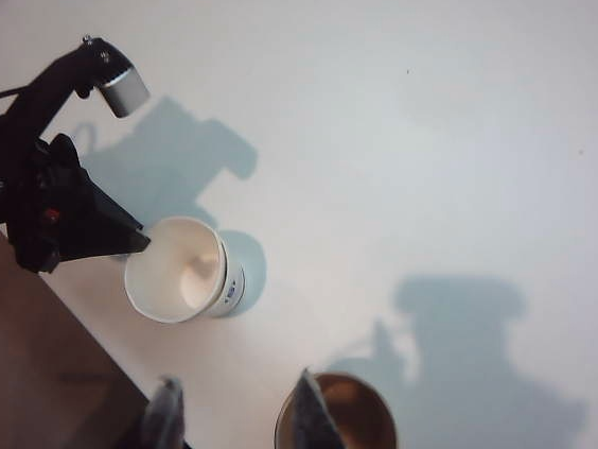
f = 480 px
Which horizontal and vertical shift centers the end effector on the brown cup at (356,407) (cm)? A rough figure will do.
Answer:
6 cm right; 25 cm down.
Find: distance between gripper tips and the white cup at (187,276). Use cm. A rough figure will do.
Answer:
34 cm.
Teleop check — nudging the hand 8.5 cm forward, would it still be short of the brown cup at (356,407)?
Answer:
Yes.
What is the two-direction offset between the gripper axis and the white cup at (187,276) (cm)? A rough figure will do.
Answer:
8 cm left; 20 cm down.
